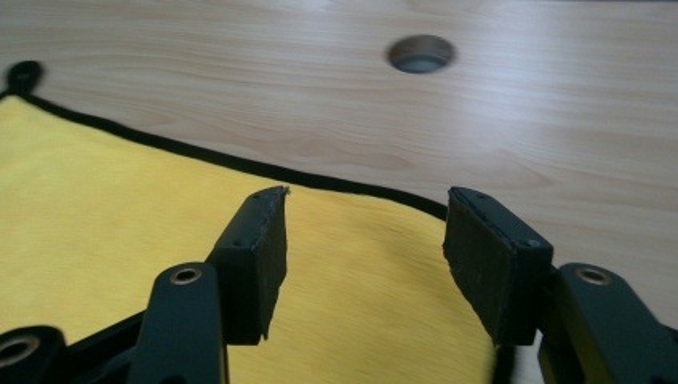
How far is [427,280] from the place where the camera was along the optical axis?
149 millimetres

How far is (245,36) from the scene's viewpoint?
0.979 feet

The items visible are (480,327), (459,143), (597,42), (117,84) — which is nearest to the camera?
(480,327)

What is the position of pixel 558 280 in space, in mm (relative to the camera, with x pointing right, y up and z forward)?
(43, -17, 67)

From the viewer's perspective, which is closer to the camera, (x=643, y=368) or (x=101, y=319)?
(x=643, y=368)

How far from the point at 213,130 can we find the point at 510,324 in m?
0.207

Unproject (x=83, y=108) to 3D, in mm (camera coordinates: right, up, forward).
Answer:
(-196, 64, 266)

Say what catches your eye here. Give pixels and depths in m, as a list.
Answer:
- cloth (120, 216): 0.194 m

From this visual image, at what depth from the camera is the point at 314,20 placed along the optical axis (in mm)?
298

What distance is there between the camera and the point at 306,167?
19.8 centimetres

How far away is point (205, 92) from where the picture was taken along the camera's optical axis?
0.256m

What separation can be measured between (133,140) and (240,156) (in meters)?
0.084

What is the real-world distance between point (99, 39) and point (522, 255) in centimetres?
41.0

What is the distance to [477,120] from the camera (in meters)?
0.201

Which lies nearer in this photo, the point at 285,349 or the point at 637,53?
the point at 285,349

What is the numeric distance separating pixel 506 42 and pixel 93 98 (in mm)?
314

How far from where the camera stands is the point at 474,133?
196mm

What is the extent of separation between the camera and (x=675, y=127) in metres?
0.179
